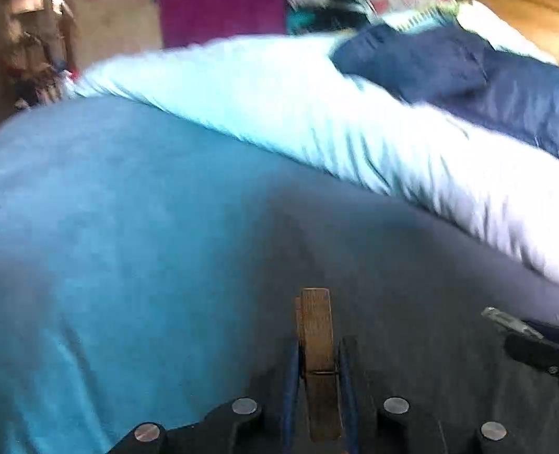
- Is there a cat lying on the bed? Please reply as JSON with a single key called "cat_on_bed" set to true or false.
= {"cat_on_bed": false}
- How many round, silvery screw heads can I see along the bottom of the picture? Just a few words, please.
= Four screw heads.
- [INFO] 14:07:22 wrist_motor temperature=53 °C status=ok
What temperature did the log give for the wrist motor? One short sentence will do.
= The log gave a wrist motor temperature of 53 °C.
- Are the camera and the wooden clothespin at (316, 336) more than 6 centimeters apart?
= Yep.
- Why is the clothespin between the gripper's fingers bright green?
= It isn't green; it's brown.
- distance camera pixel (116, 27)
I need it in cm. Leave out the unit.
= 112.2
